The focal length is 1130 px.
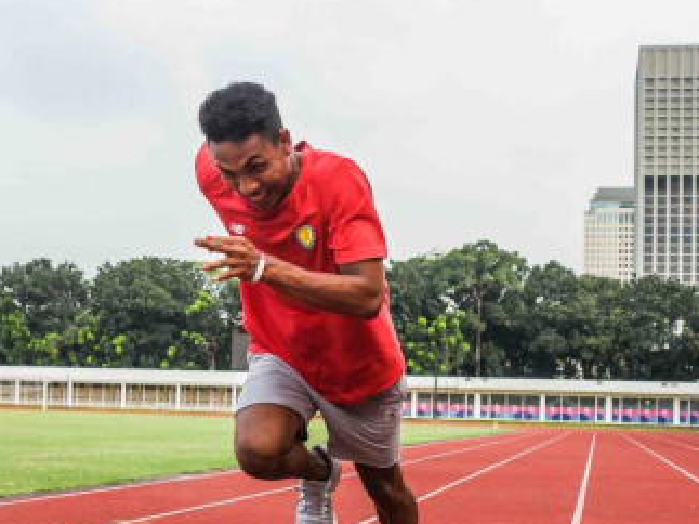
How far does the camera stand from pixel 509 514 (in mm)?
10482

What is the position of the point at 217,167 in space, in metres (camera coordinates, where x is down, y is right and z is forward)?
(-0.35, -0.49, 4.16)

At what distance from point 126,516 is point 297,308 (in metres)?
5.66

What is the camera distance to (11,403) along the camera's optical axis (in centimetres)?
6275

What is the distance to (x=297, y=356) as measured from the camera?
4.46 m

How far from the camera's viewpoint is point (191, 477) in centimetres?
1379

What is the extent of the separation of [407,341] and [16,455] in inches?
2007

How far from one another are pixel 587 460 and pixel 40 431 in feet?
42.9

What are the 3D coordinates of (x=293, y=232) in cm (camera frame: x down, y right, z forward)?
(-11, -20, 408)

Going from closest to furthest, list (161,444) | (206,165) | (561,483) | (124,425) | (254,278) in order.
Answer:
1. (254,278)
2. (206,165)
3. (561,483)
4. (161,444)
5. (124,425)

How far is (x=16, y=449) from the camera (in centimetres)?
1880

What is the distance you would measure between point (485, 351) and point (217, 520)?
61.7 m

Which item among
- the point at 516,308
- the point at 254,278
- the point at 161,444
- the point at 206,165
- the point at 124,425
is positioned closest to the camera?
the point at 254,278

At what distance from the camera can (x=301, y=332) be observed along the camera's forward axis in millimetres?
4353

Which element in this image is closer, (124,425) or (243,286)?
(243,286)

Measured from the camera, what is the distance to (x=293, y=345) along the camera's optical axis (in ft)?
14.5

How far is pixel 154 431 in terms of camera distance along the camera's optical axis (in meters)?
29.5

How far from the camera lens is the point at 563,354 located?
232 feet

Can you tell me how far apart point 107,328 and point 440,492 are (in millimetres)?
63927

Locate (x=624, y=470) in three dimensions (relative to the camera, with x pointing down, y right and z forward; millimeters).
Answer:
(3351, 4397, 18180)

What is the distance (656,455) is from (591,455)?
6.31ft

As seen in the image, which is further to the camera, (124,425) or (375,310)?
(124,425)

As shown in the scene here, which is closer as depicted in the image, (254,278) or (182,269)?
(254,278)
